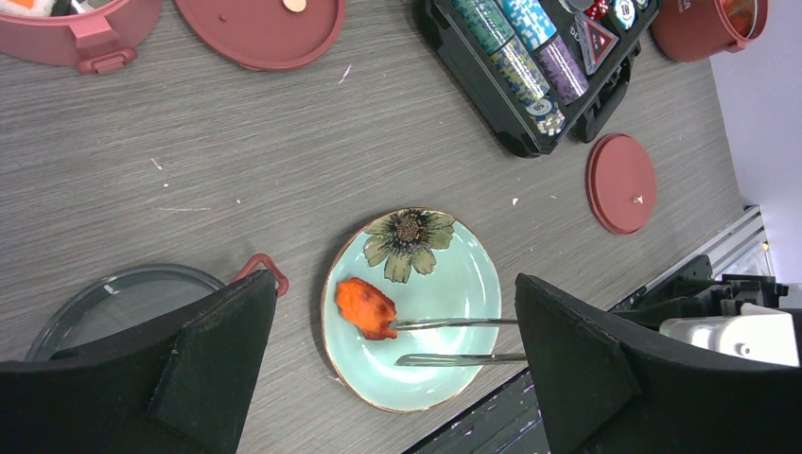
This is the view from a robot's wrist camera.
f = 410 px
From the hand's current position, the pale green plate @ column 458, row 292 is to the right.
Seen from the wrist camera, the red inner lid @ column 271, row 38 is offset from the fingertips by 112 mm to the left.
